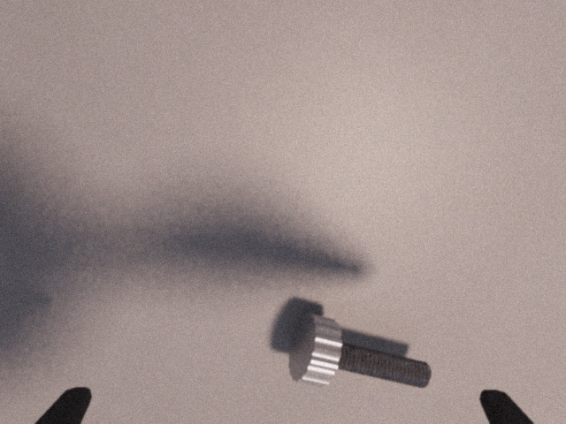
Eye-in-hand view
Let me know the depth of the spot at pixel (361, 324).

That's 149 mm.

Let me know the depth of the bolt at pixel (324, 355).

That's 129 mm.

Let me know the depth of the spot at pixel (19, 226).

That's 123 mm.

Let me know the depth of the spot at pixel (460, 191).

That's 139 mm.

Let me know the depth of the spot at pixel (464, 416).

That's 169 mm.

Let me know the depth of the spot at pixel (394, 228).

That's 139 mm.

